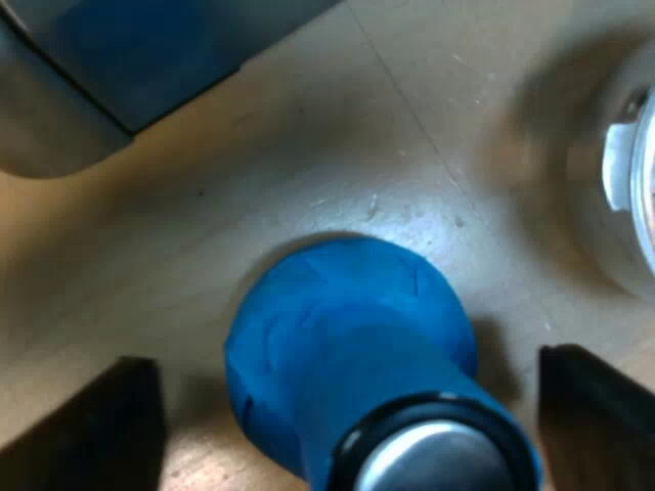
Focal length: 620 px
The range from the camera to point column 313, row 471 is 0.069 m.
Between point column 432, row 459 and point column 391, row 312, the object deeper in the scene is point column 391, row 312.
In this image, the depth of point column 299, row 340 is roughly 0.106 m.
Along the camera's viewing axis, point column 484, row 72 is 0.134 m out.
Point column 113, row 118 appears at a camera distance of 0.102 m.
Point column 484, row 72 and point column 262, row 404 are 0.083 m apart.
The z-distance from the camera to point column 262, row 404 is 0.111 m.
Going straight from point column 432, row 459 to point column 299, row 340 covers 0.044 m.
